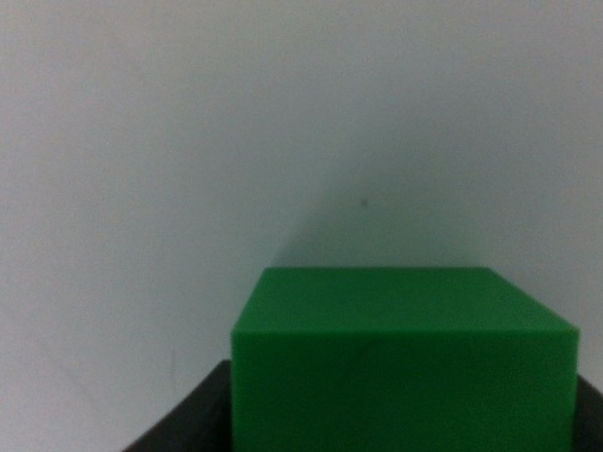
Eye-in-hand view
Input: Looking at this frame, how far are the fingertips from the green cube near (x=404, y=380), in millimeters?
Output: 25mm
